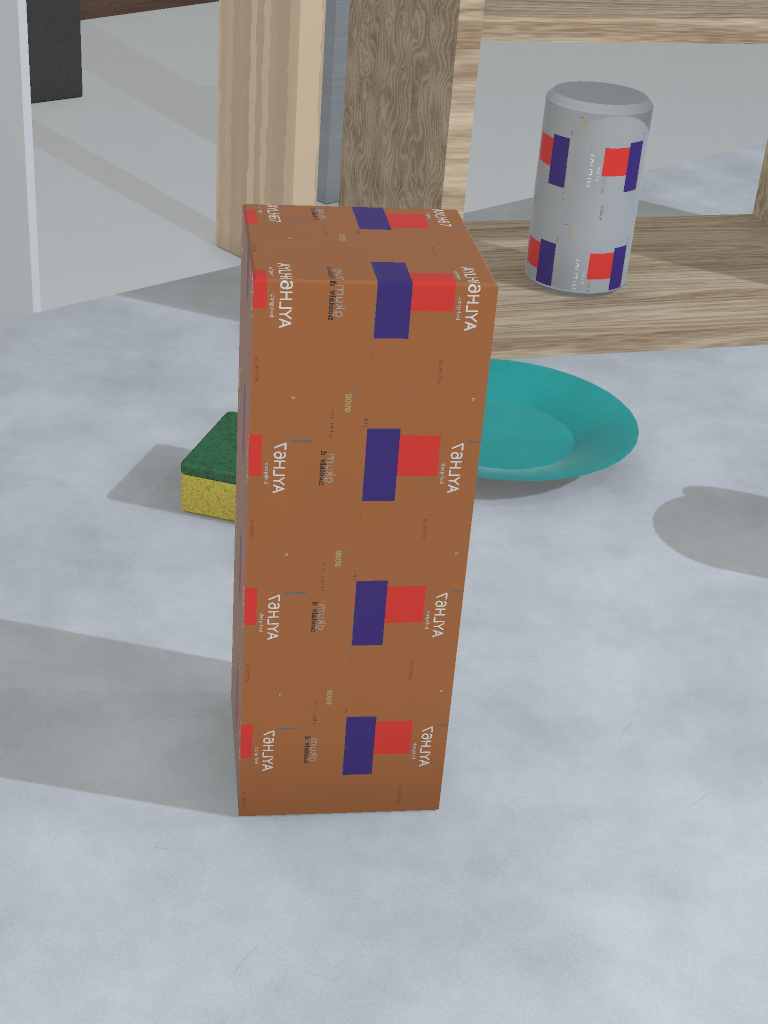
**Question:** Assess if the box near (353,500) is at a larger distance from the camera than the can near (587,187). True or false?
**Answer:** false

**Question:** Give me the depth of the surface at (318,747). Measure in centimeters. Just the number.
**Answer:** 49.7

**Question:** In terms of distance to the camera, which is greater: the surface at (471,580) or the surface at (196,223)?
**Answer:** surface at (196,223)

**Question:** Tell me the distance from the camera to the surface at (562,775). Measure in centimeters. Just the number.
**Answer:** 54.0

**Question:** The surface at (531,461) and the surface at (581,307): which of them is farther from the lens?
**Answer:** surface at (581,307)

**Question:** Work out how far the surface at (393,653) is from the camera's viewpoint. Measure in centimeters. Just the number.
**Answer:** 48.1

